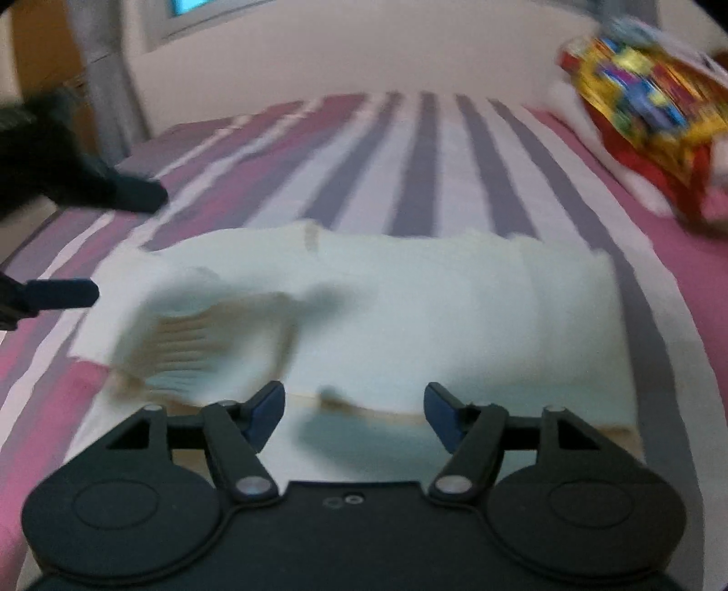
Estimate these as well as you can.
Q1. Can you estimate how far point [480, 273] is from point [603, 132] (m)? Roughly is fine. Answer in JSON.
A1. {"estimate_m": 0.44}

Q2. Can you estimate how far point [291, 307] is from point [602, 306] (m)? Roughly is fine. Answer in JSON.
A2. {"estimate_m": 0.25}

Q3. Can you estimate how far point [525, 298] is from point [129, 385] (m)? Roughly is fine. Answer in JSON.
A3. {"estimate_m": 0.31}

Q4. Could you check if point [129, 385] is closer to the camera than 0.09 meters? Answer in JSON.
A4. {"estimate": false}

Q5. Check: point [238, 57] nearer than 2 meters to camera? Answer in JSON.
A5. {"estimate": true}

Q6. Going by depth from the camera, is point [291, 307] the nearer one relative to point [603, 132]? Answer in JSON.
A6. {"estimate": true}

